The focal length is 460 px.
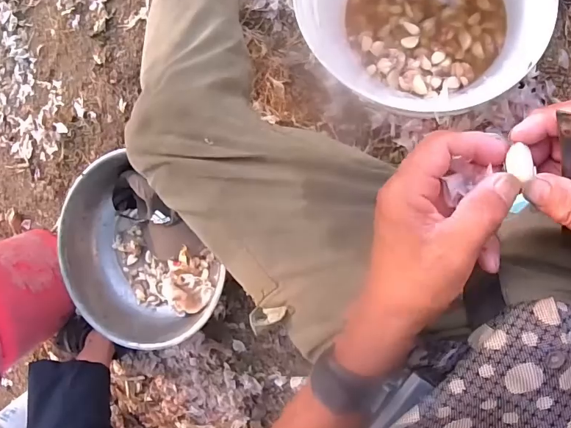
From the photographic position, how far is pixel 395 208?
0.269 m

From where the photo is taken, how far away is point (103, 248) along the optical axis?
91.2cm

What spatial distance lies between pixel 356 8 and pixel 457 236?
511 millimetres

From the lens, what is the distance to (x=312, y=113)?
2.572ft

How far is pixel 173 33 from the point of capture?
584 mm

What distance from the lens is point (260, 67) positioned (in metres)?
0.807

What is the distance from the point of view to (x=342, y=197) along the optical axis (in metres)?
0.439

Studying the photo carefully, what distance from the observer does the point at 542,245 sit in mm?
338

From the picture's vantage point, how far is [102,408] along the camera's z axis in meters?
0.778

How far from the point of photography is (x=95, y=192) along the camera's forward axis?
2.867 feet

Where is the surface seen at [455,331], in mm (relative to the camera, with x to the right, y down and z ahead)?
(130, 89, 323)

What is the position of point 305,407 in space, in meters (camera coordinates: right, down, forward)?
(0.012, 0.147, 0.326)

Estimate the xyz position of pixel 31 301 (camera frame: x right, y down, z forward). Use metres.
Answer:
(-0.594, 0.176, 0.914)
